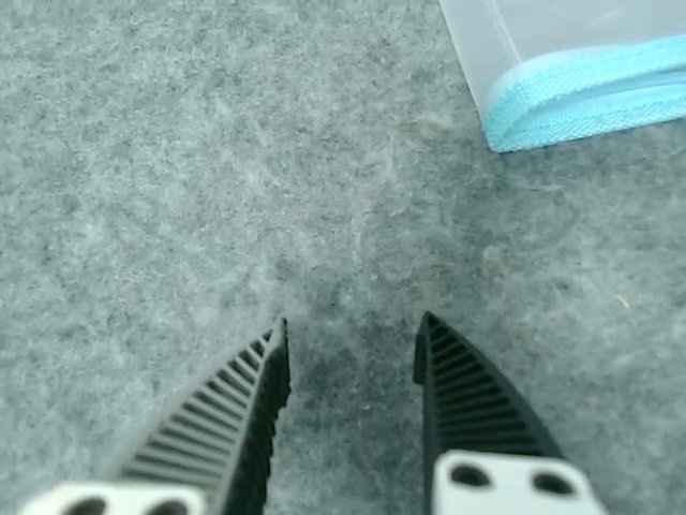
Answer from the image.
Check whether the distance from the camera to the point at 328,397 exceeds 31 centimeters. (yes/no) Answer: no
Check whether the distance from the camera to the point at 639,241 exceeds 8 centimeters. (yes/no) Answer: yes
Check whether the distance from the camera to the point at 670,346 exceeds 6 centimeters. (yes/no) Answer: yes
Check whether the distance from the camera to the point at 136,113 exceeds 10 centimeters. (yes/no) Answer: yes
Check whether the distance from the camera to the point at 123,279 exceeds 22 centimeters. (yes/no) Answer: no
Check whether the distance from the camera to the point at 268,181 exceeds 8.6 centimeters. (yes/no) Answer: yes
